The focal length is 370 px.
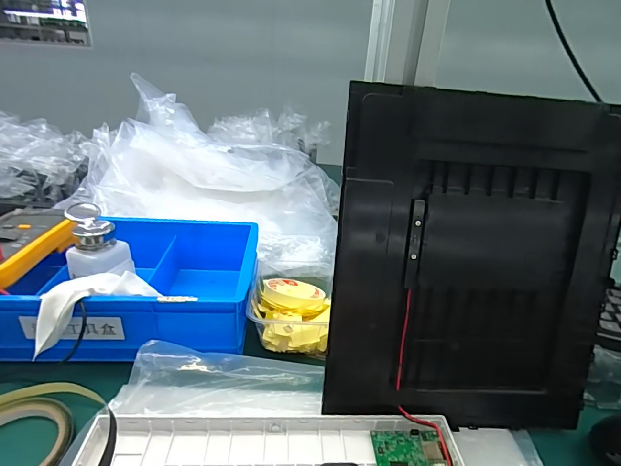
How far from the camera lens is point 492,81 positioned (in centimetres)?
64.2

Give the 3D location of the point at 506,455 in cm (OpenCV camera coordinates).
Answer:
(17.3, 19.7, 32.9)

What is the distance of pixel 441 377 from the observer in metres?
0.338

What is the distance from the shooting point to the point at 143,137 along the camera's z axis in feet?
2.297

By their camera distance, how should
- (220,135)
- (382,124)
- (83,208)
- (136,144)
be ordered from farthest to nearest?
(220,135) → (136,144) → (83,208) → (382,124)

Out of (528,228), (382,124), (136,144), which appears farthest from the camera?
(136,144)

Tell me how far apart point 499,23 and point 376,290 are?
0.552 metres

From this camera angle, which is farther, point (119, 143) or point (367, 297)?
point (119, 143)

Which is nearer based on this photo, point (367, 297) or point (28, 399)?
point (367, 297)

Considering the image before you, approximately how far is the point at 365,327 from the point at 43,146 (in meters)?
0.713

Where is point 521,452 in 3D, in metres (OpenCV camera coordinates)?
(0.189, 0.196, 0.333)

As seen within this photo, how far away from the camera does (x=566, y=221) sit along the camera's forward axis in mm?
312

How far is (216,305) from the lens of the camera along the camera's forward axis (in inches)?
14.81

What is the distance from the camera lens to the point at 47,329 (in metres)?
0.354

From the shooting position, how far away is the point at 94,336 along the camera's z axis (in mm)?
384

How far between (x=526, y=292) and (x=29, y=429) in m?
0.460

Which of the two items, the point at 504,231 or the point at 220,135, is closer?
the point at 504,231

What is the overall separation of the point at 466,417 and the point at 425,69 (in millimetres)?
592

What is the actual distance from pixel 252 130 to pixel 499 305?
30.14 inches

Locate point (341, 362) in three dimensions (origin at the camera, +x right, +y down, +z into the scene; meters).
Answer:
(0.027, 0.112, 0.321)

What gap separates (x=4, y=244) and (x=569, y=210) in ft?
1.792

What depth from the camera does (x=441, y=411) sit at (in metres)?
0.341

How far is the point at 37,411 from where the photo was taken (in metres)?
0.341
